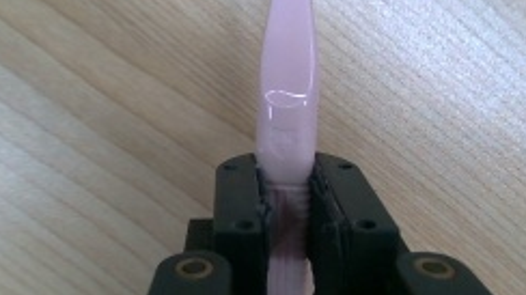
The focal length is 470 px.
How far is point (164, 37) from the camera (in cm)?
12.7
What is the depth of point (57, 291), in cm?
14.7
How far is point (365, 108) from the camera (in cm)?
12.8
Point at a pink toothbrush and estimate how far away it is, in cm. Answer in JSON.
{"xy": [287, 69], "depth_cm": 9.4}
